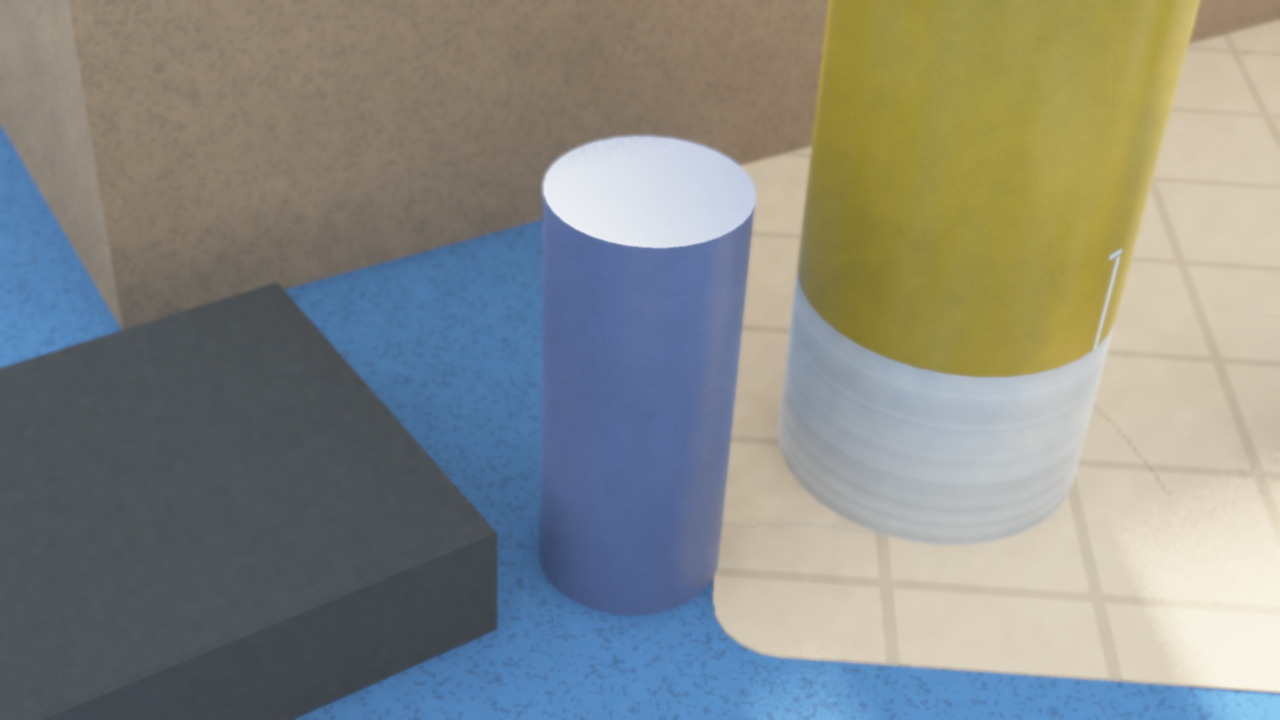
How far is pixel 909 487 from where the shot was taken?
316mm

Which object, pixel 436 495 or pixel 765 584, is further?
pixel 765 584

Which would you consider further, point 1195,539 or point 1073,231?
point 1195,539

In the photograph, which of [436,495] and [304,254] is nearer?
[436,495]

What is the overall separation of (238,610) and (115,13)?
125mm

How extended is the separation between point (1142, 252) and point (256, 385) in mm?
215

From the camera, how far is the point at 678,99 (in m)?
0.410

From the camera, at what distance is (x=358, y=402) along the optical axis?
0.311 meters

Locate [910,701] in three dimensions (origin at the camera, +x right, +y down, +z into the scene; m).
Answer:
(0.046, 0.058, 0.292)

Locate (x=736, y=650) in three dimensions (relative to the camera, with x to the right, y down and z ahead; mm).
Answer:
(17, 51, 300)

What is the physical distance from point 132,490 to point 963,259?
14.5cm

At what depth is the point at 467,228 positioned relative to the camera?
39.8 centimetres

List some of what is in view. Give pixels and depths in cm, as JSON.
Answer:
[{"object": "cylinder", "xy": [639, 368], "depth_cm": 27.1}]

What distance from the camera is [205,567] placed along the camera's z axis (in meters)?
0.275

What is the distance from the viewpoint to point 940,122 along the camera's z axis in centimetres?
27.3

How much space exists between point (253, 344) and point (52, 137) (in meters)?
0.087

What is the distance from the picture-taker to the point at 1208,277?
15.81 inches

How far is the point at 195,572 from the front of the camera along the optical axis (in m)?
0.274
